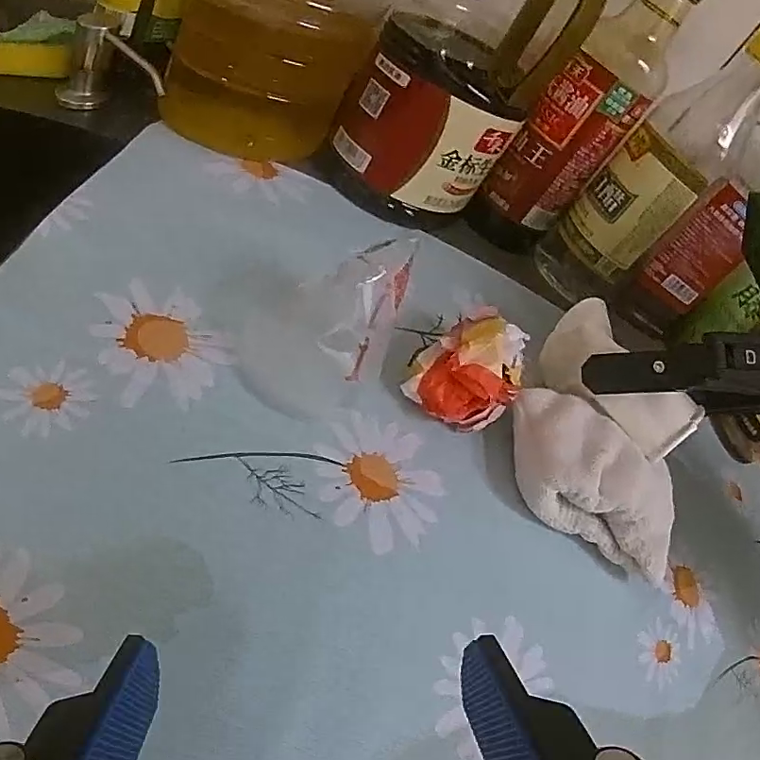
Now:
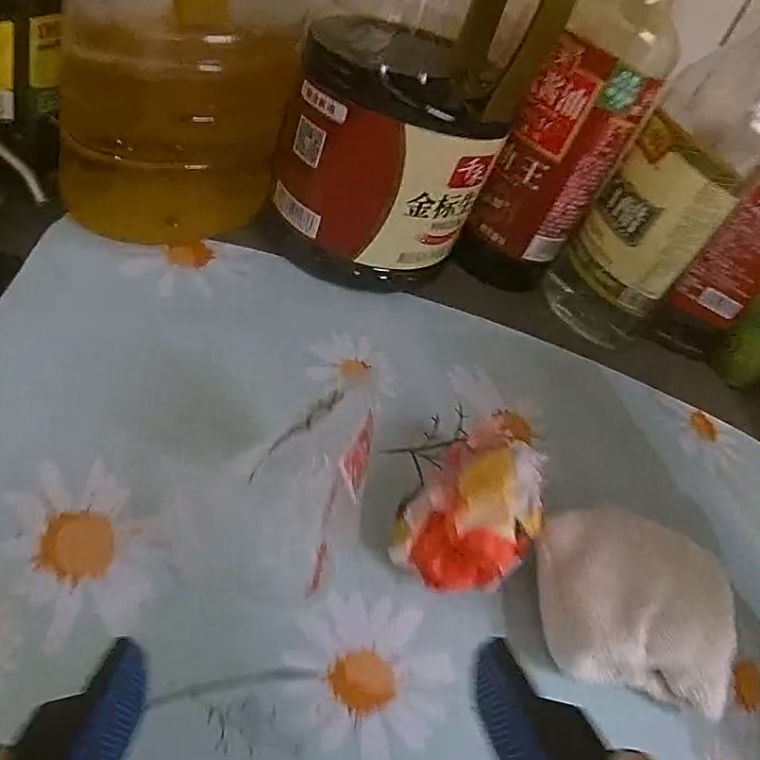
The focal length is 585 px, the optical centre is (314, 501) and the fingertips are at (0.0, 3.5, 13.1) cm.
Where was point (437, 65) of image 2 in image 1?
[480, 62]
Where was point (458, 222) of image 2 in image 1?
[476, 181]
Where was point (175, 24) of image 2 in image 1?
out of view
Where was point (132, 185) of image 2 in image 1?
[222, 106]
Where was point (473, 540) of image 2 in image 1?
[471, 370]
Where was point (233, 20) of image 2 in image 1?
out of view
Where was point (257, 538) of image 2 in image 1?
[300, 359]
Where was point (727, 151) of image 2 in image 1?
[701, 165]
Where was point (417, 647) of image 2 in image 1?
[417, 463]
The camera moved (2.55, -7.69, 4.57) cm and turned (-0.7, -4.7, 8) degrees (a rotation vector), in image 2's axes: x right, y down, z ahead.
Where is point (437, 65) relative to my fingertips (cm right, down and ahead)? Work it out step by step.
In image 1: (480, 62)
Lens distortion: too large to triangulate
Depth ≈ 18.4 cm
Right of the camera ≈ 5.0 cm
Down from the camera ≈ -17.6 cm
Offset = (right, down, depth) - fingertips = (5.0, -17.6, 18.4) - (0.0, 3.5, 13.1) = (5.0, -21.1, 5.3) cm
Between the fingers? no
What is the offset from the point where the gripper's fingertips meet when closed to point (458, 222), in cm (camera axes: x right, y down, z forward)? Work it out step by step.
In image 1: (476, 181)
Lens distortion: too large to triangulate
Depth ≈ 24.8 cm
Right of the camera ≈ 6.8 cm
Down from the camera ≈ -13.2 cm
Offset = (right, down, depth) - fingertips = (6.8, -13.2, 24.8) - (0.0, 3.5, 13.1) = (6.8, -16.7, 11.7) cm
Between the fingers? no
